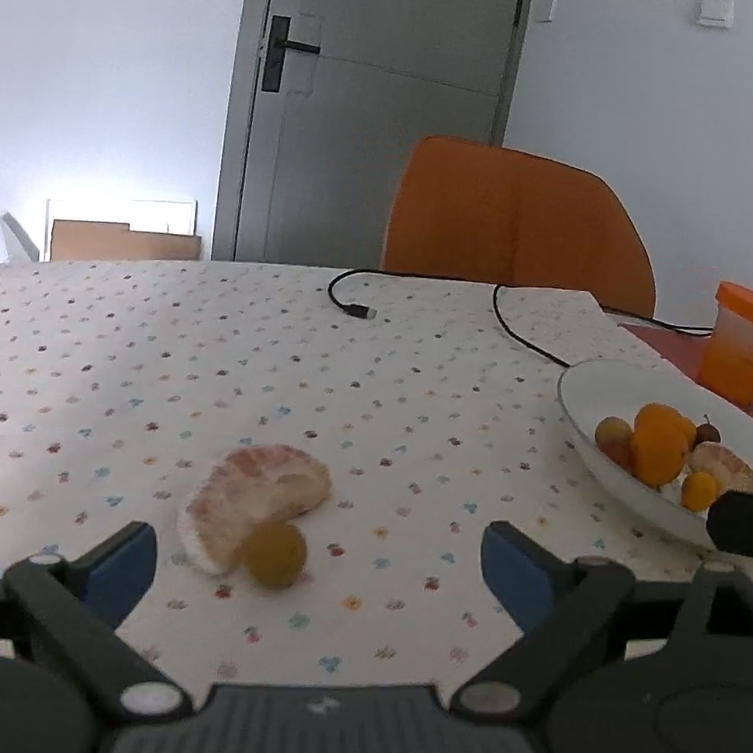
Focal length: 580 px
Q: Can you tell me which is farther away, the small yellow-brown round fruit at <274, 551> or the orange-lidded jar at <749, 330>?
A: The orange-lidded jar
